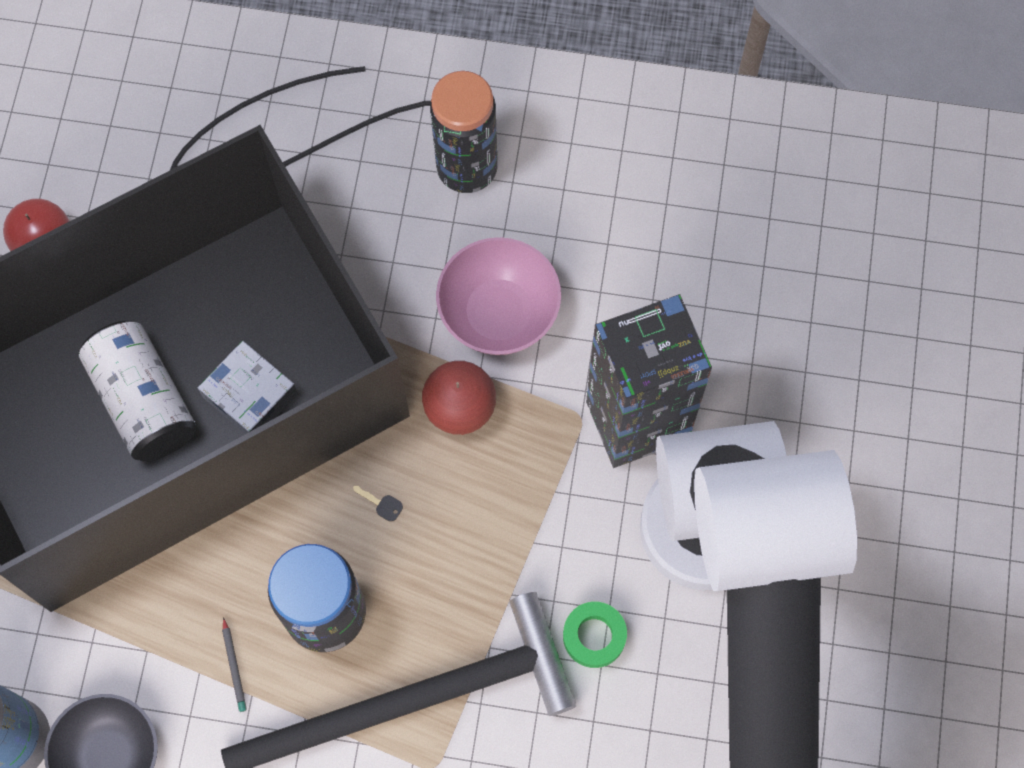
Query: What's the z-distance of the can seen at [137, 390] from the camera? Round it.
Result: about 1.6 meters
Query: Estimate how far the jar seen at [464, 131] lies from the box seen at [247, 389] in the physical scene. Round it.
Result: about 0.3 meters
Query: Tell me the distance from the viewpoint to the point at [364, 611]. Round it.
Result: about 1.6 meters
